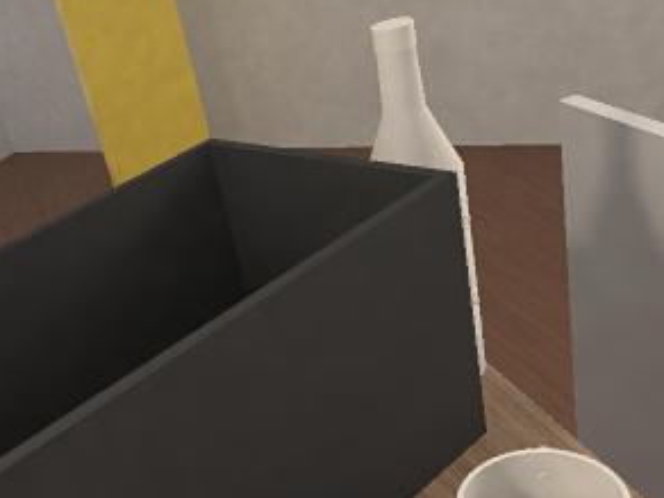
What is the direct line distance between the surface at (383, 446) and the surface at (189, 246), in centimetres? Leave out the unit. 26.8
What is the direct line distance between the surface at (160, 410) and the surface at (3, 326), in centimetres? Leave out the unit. 25.2
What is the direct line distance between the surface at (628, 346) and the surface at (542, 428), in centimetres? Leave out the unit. 33.1
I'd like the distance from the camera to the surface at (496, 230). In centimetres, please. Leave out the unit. 281.3
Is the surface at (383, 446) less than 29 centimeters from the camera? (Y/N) N.
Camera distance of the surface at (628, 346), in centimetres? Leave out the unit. 100.5
